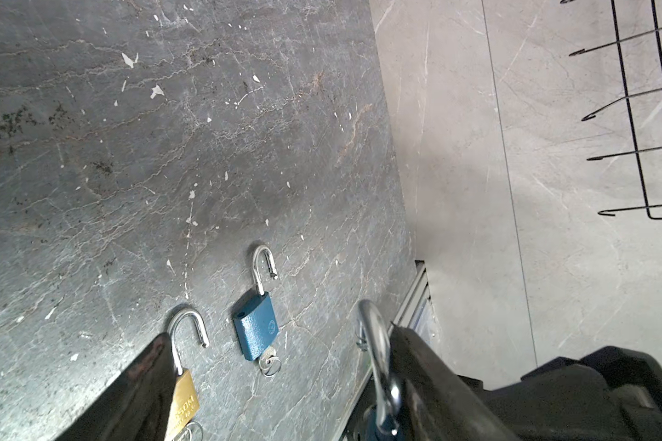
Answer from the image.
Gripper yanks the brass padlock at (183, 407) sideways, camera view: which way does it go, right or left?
right
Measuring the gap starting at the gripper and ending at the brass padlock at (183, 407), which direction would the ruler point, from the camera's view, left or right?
left
